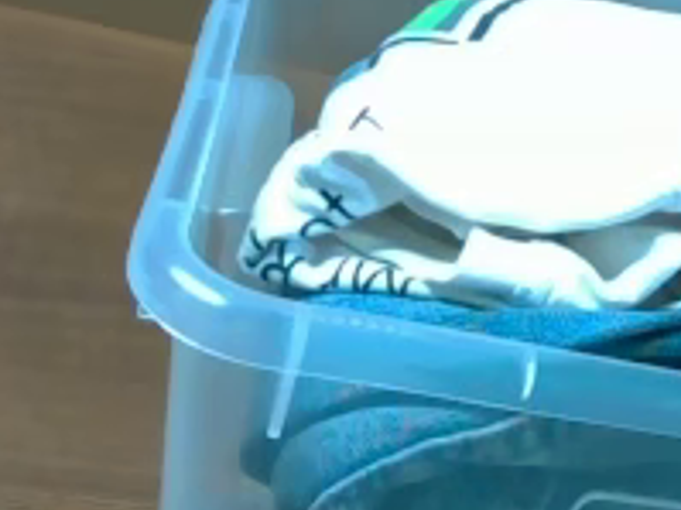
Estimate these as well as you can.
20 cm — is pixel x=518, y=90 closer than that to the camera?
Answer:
no
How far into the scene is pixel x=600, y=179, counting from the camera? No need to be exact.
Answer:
27 cm
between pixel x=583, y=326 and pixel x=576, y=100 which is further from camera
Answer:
pixel x=576, y=100
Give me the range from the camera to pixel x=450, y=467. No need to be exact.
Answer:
22 cm
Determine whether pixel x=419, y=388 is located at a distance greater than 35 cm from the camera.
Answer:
no
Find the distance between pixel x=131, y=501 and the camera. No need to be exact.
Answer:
33 cm
